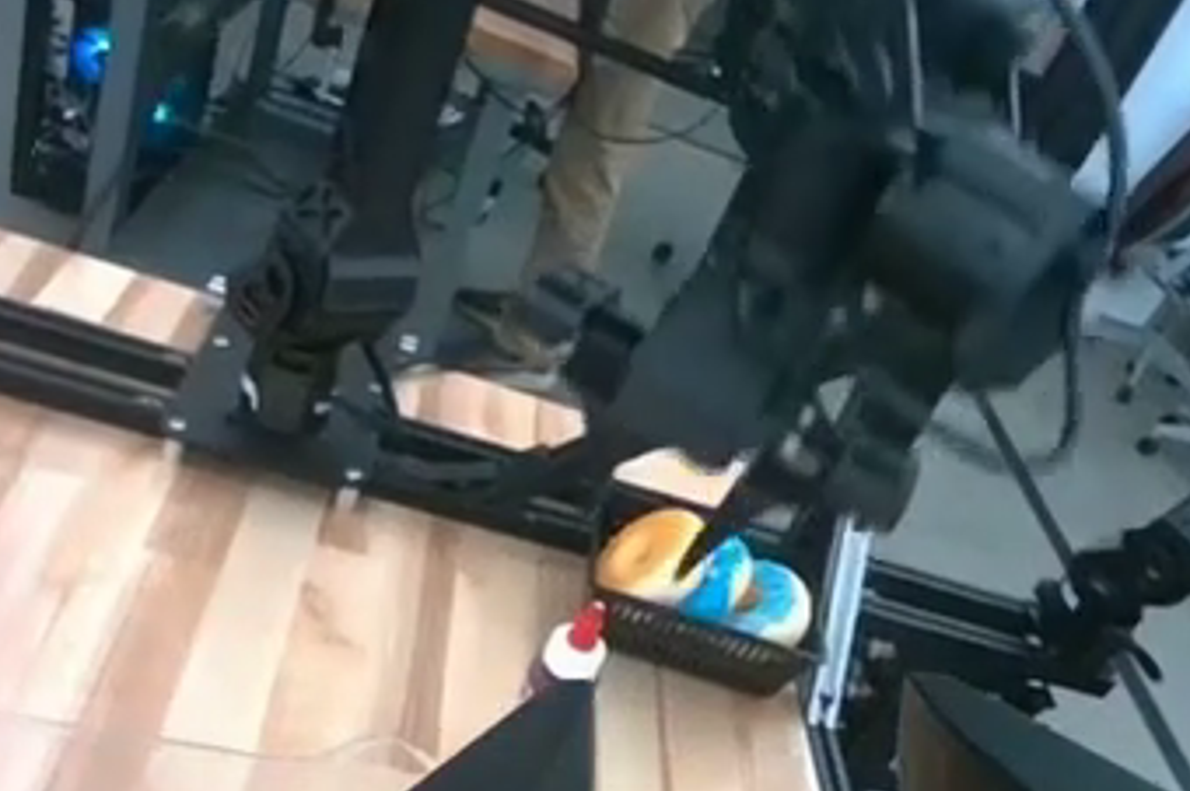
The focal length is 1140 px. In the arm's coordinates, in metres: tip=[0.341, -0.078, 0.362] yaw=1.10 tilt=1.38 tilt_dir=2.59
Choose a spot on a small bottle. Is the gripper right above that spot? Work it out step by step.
Small bottle: pixel (572, 642)
Where the gripper would land: below the image
Offset right in the image ≈ 0.046 m
Offset up in the image ≈ 0.355 m
Image right, in the arm's axes = (cos(yaw), sin(yaw)) = (cos(1.10), sin(1.10)) = (0.454, 0.891)
Image up, in the arm's axes = (-sin(yaw), cos(yaw)) = (-0.891, 0.454)
Move = offset right × image right + offset up × image up = 0.046 × (0.454, 0.891) + 0.355 × (-0.891, 0.454) = (-0.295, 0.202) m
Goal = tip + move = (0.341, -0.078) + (-0.295, 0.202) = (0.046, 0.124) m
Length of the move = √((-0.295)² + 0.202²) = 0.358 m
Lined up (within 0.02 m)? 0.358 ≥ 0.02, so no
